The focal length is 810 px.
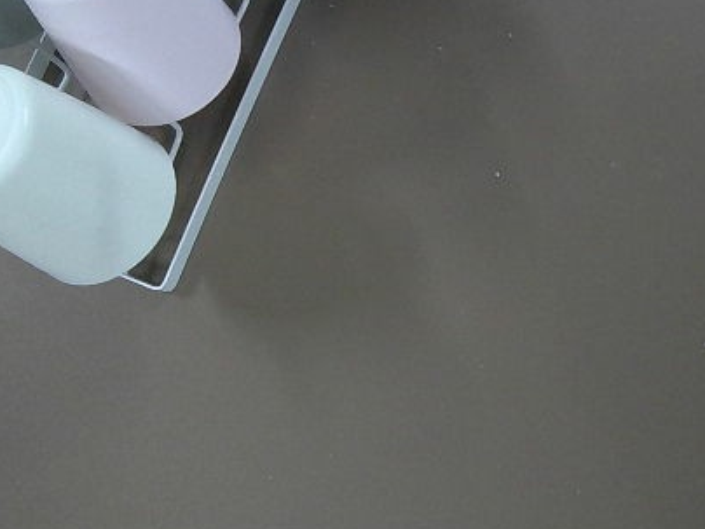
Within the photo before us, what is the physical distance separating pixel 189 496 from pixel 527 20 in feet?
1.018

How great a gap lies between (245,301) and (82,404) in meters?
0.104

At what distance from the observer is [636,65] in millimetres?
414

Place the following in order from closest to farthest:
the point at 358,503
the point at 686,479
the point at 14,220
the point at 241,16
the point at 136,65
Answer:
the point at 14,220 < the point at 136,65 < the point at 686,479 < the point at 358,503 < the point at 241,16

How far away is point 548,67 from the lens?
42.3 cm

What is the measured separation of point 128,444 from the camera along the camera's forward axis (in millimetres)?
449

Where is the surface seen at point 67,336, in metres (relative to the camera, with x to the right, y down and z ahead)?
(-0.156, 0.039, 0.463)

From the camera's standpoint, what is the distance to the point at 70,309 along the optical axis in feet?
1.524

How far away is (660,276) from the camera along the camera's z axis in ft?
1.316

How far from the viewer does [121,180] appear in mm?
337

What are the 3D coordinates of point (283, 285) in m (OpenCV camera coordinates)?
(-0.037, 0.011, 0.441)

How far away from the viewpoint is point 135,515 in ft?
1.457

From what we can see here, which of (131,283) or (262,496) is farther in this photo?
(131,283)

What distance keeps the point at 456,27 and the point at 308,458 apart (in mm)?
243

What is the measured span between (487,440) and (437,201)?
12.5 cm

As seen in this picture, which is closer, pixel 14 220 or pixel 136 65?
pixel 14 220

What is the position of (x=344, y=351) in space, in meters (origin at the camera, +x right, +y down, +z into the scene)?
(-0.004, 0.045, 0.430)

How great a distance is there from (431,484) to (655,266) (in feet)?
0.516

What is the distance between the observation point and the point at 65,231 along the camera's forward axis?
32.9 centimetres

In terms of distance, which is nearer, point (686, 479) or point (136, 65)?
point (136, 65)

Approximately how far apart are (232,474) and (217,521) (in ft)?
0.081

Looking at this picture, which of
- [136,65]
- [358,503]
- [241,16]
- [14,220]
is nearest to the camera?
[14,220]

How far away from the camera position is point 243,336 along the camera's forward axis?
0.443 metres
